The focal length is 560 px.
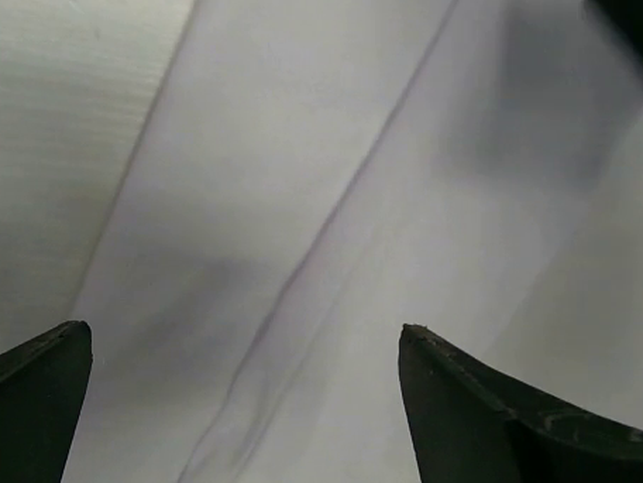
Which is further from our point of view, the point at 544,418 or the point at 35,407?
the point at 35,407

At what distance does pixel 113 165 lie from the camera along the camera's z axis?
196 mm

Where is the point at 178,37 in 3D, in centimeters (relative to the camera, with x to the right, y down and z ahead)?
(-4.9, -6.9, 18.8)

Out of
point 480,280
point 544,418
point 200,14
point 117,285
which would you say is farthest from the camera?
point 480,280

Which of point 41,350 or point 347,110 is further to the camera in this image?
point 347,110

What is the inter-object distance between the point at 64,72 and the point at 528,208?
0.705 feet

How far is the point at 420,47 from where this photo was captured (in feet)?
0.74

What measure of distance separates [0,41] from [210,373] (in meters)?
0.16

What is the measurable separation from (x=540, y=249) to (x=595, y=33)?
4.01 inches

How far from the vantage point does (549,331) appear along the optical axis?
1.065 feet

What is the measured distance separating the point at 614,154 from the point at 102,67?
24.1cm

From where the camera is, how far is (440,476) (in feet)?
0.37

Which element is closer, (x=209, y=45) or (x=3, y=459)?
(x=3, y=459)

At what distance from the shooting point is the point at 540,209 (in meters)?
0.28

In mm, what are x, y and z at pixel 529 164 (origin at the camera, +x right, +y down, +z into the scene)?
(96, -35, 270)

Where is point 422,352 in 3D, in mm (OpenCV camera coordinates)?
(23, 25, 128)

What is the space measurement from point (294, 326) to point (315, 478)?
0.339 ft

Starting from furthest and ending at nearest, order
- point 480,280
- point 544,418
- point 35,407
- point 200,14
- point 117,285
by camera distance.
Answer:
1. point 480,280
2. point 117,285
3. point 200,14
4. point 35,407
5. point 544,418

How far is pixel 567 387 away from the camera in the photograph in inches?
13.91

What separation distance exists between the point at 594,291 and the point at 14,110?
0.30m

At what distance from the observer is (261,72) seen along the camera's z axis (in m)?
0.20

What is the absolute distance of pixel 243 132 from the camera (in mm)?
210

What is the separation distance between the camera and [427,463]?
0.403 ft
